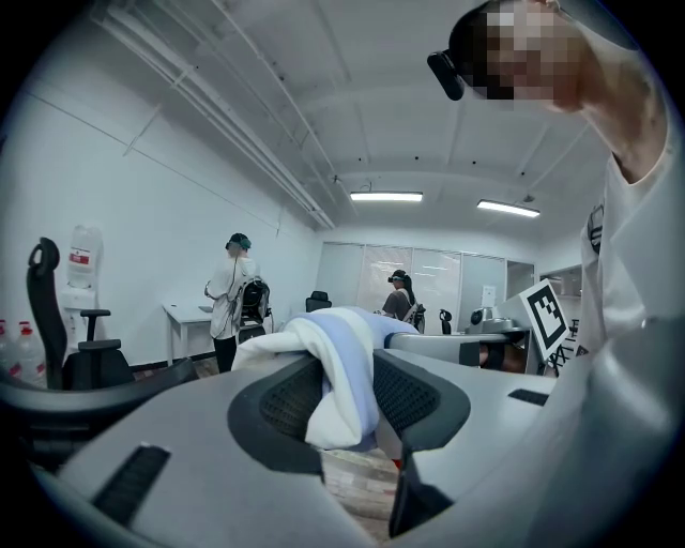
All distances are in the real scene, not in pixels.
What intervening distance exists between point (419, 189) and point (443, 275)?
187.1cm

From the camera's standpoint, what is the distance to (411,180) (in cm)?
284.4

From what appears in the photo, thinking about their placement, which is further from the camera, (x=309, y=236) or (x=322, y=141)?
(x=309, y=236)

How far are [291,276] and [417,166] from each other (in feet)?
10.365

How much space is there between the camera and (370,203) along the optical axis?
3.680 m

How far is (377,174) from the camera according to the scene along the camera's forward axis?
2675 millimetres

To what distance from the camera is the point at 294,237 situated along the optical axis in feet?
10.496

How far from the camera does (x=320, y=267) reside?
12.412ft

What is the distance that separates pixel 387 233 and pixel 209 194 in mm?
3248

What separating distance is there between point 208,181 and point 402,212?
357.4 centimetres

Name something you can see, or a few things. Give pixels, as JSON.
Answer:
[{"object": "clothing", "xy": [340, 360]}]

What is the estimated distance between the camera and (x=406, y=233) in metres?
3.353

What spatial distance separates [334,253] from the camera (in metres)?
3.749

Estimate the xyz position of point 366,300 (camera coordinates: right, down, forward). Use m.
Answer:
(0.472, 0.606, 3.357)

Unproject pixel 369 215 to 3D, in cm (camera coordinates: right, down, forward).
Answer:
(59.9, -131.4, 364.9)

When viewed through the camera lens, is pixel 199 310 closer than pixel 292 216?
Yes

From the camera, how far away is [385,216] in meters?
3.536
